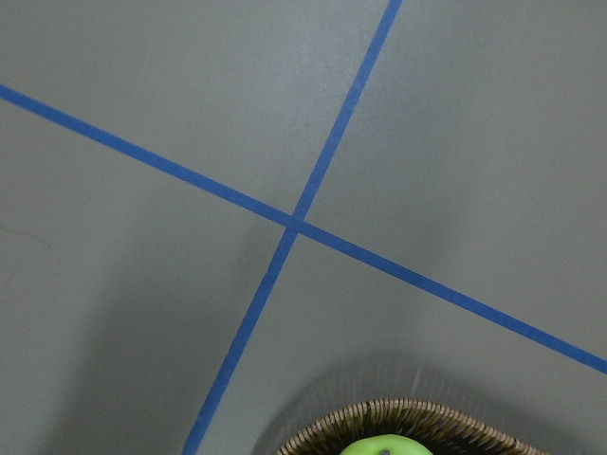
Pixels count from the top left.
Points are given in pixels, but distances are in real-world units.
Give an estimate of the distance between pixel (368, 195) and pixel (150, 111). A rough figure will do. 18 cm
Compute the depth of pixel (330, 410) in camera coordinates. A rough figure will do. 32 cm
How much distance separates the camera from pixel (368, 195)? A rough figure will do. 35 cm
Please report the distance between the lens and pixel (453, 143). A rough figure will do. 37 cm
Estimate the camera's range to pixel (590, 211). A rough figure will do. 37 cm
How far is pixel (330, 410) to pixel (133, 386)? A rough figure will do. 14 cm
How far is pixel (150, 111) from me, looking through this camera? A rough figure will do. 34 cm
